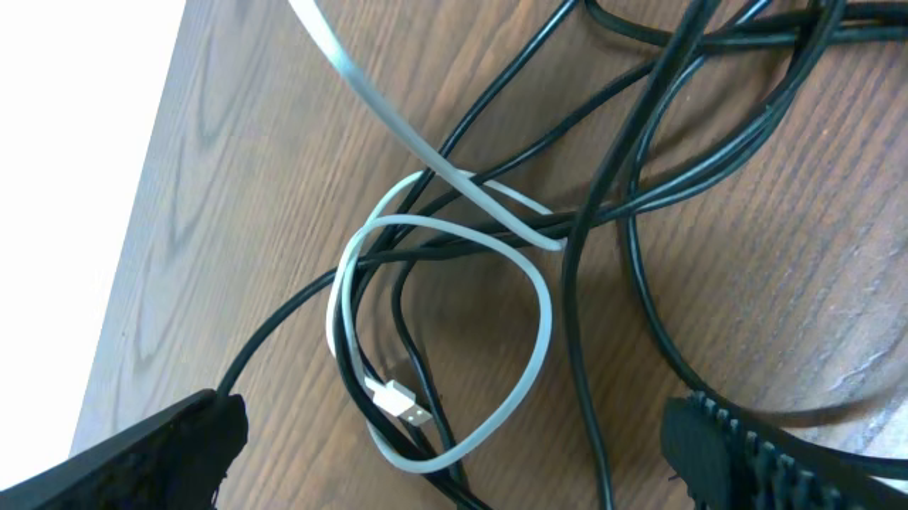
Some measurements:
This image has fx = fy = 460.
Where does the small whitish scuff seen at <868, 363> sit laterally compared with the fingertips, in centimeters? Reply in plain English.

The lateral shift required before the jaws line up with the small whitish scuff seen at <868, 363> is 11.6 centimeters right.

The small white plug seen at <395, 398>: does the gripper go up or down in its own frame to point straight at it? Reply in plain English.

For pointing at the small white plug seen at <395, 398>, the required vertical shift in gripper coordinates is down.

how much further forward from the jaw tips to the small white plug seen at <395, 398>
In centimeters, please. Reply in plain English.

Only counting the approach direction, the small white plug seen at <395, 398> is forward of the fingertip plane by 8.4 centimeters.

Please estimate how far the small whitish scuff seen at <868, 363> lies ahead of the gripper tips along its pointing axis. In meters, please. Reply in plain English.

The forward offset of the small whitish scuff seen at <868, 363> from the gripper's fingertips along the gripper's axis is 0.030 meters.

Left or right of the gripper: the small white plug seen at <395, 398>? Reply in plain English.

Relative to my fingers, the small white plug seen at <395, 398> is on my left.

